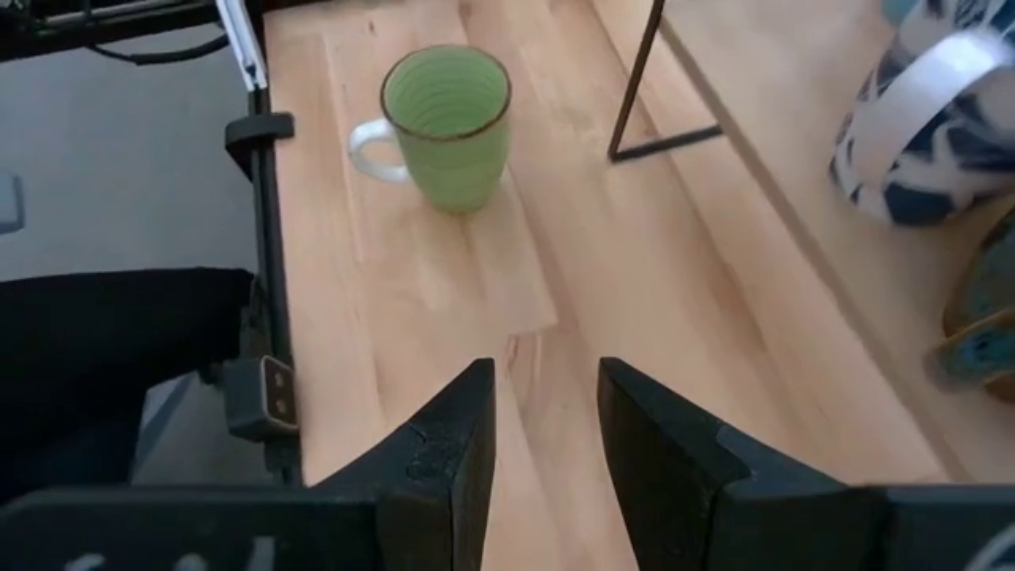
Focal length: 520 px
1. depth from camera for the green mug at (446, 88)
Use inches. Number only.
14.9
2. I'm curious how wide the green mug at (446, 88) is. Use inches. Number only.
3.8
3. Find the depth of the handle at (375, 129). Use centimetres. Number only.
35.5
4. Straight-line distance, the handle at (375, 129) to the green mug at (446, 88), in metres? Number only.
0.064
